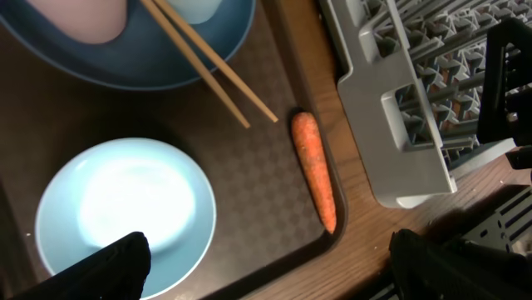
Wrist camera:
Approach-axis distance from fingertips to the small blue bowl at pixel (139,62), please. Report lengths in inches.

7.4 inches

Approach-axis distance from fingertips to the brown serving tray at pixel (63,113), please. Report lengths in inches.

5.8 inches

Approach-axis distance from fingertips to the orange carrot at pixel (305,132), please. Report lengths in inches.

7.3 inches

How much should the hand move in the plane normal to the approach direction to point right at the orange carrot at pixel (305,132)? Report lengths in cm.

3.9 centimetres right / 3.4 centimetres down

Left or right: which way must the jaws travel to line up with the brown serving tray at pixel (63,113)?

Left

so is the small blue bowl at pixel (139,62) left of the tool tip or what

Yes

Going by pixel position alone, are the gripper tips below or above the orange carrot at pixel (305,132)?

Below

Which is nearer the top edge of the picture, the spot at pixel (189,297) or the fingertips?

The fingertips

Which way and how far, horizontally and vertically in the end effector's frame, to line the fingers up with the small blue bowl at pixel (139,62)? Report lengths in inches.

4.7 inches left / 1.4 inches up

